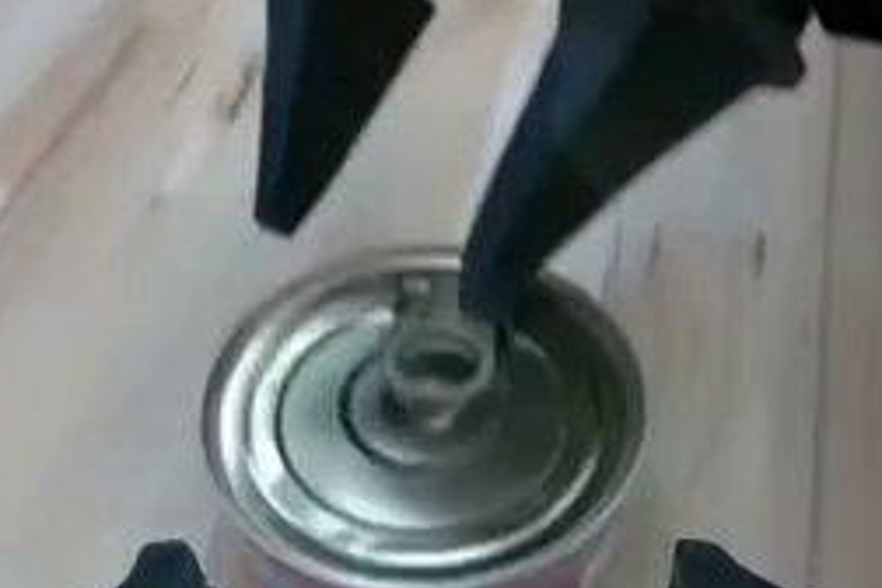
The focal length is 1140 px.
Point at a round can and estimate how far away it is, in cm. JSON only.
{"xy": [425, 435], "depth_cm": 21.2}
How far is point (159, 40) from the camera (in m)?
0.386
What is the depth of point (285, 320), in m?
0.232
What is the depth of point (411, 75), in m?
0.360
